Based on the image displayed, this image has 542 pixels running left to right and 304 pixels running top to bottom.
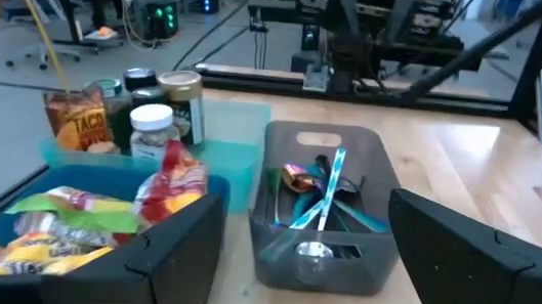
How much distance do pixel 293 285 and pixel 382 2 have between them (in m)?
0.329

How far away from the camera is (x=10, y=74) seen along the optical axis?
328.1 cm

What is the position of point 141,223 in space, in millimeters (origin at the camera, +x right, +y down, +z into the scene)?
(-89, 49, 230)

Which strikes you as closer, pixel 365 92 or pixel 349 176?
pixel 349 176

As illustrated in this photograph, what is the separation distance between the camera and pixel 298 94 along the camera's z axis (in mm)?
717

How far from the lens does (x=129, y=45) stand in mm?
4402

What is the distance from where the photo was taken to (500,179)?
47.4 centimetres

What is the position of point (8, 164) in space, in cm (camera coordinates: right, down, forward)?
(-155.7, 7.3, 196.5)

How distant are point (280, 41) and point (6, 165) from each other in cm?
317.6

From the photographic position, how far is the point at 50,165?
15.19 inches

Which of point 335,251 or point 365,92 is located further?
point 365,92

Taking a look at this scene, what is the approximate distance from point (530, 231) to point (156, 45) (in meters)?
4.715

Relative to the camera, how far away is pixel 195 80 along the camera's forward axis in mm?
454

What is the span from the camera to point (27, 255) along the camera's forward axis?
21.4 cm

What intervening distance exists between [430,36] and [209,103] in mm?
321

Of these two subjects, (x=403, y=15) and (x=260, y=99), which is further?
(x=260, y=99)

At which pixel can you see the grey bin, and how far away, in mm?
(324, 215), 357 mm

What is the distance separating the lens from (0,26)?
4996 mm
